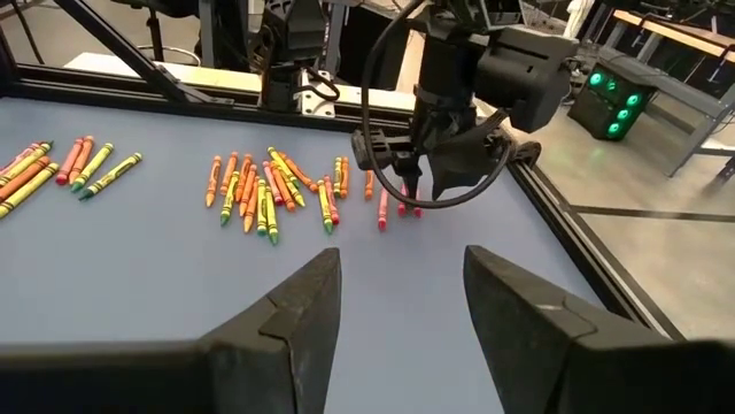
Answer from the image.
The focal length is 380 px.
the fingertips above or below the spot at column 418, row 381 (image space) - above
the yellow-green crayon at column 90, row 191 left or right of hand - left
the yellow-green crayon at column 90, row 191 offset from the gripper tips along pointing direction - 27 cm
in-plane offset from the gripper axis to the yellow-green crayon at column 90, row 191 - 30 cm left / 7 cm down
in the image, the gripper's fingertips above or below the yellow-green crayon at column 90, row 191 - below
